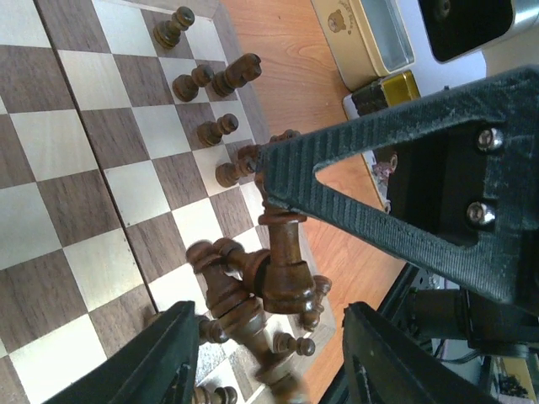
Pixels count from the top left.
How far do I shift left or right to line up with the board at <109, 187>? Estimate: 8.0cm left.
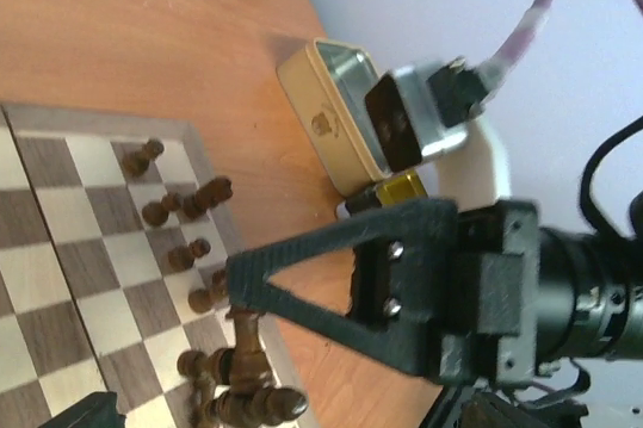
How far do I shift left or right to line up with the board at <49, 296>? Estimate: 11.6cm left.
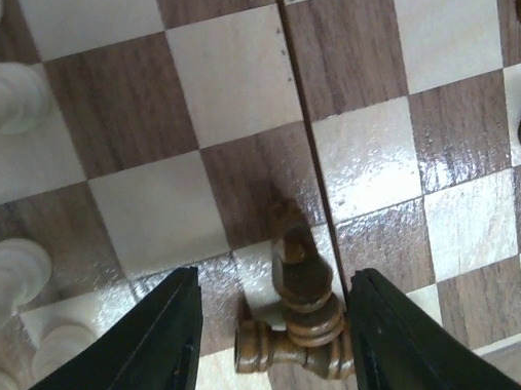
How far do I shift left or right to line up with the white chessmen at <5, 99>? Estimate: 5.5cm left.
